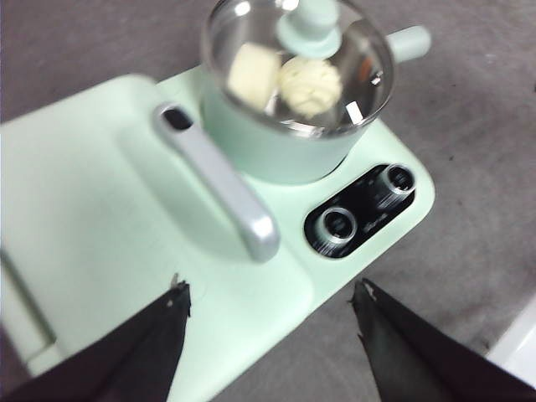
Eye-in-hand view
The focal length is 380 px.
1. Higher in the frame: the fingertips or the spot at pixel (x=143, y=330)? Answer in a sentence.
The fingertips are higher in the frame.
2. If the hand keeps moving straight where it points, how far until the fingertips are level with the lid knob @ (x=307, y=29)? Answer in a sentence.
The approach-axis offset between the TCP and the lid knob @ (x=307, y=29) is 18 centimetres.
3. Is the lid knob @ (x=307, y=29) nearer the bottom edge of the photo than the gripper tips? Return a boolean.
False.
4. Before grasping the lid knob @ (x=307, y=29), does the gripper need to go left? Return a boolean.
false
